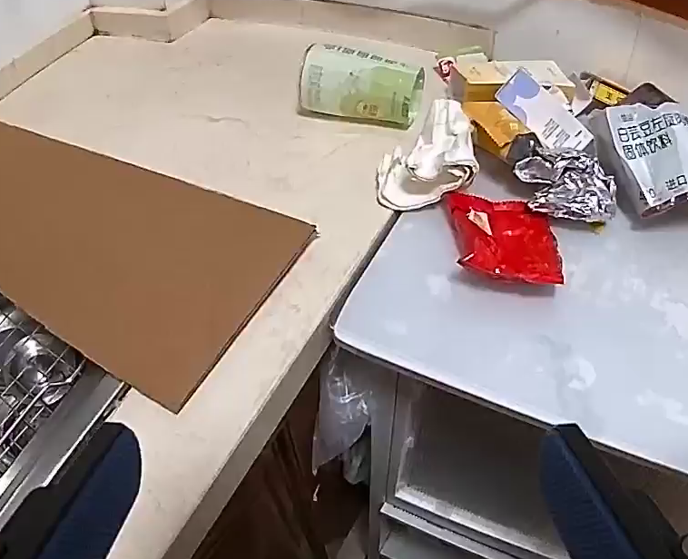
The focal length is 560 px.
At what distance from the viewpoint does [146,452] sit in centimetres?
30.4

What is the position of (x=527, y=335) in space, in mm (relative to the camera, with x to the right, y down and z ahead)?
(121, 36, 353)

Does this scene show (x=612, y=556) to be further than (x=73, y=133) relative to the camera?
No

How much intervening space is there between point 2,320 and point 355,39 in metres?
0.512

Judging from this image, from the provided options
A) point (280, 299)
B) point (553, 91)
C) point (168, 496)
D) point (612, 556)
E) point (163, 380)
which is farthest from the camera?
point (553, 91)

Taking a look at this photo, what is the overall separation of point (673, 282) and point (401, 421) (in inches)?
9.79

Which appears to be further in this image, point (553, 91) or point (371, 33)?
point (371, 33)

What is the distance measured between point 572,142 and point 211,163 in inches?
12.30

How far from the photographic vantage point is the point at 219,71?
60.1cm

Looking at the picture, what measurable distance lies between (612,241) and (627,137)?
8.6 cm

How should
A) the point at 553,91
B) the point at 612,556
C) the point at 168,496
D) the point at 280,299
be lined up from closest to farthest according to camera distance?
the point at 612,556 → the point at 168,496 → the point at 280,299 → the point at 553,91

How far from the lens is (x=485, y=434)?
43.7cm

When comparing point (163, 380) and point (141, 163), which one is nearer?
point (163, 380)

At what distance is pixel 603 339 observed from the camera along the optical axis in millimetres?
348

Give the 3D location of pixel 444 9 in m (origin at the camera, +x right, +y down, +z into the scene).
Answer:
(0.113, -0.301, 0.568)

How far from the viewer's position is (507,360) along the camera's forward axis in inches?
13.45

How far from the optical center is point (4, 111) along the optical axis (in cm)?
58.8

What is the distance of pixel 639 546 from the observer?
0.071 metres

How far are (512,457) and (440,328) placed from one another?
0.563 ft

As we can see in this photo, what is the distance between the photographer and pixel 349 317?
369 millimetres

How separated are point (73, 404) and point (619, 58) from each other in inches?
23.06

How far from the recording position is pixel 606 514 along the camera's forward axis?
81 millimetres

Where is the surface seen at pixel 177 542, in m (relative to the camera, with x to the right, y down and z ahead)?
(-0.091, 0.144, 0.275)
